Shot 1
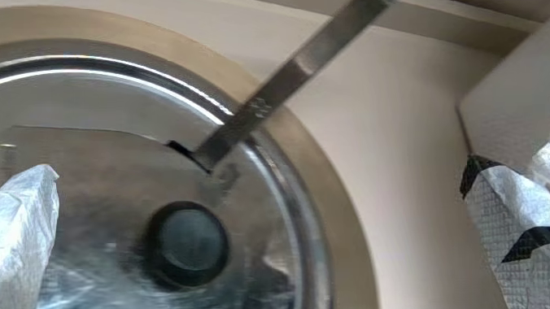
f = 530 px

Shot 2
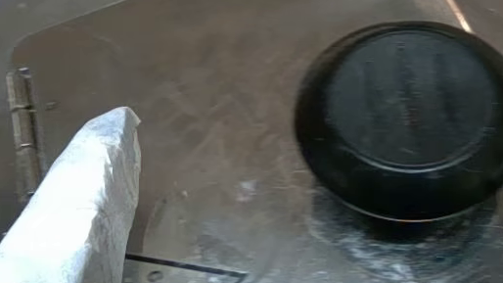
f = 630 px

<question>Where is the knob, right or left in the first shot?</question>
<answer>left</answer>
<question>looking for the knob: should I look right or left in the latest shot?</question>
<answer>right</answer>
